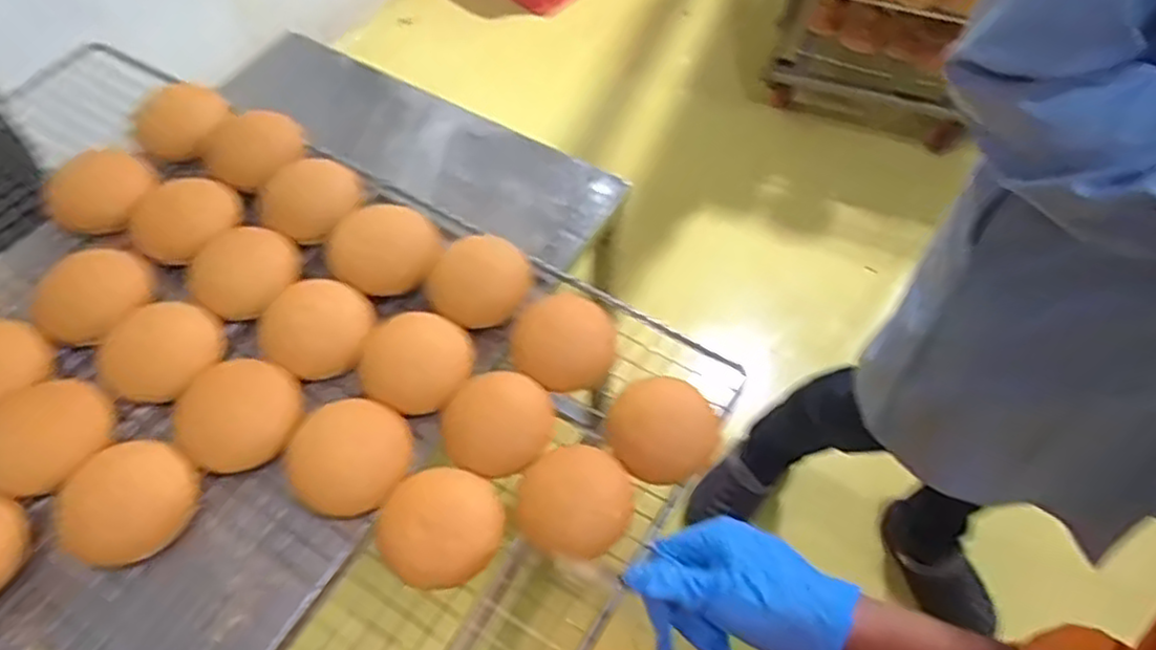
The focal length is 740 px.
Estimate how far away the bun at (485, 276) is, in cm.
72.0
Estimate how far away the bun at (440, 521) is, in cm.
58.1
